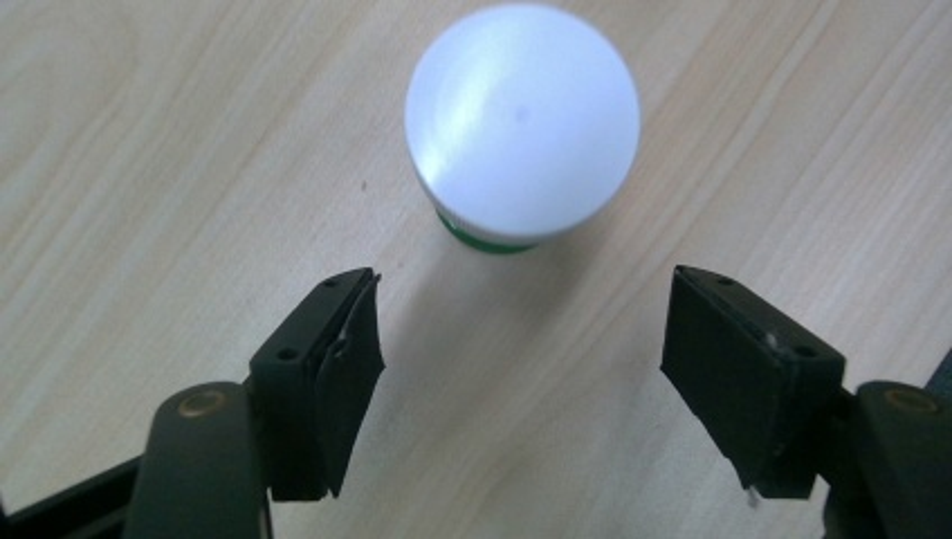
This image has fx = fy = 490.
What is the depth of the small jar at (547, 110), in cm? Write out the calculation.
True span ≈ 4.3 cm
Edges: (413, 168), (630, 75)
Span in pixels = sqrt((630 - 413)^2 + (168 - 75)^2) = 236 px
Depth = focal length * true span / span in pixels = 490 * 4.3 / 236 = 8.9 cm
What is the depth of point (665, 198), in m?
0.140
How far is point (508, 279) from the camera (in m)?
0.138
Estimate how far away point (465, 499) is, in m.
0.136
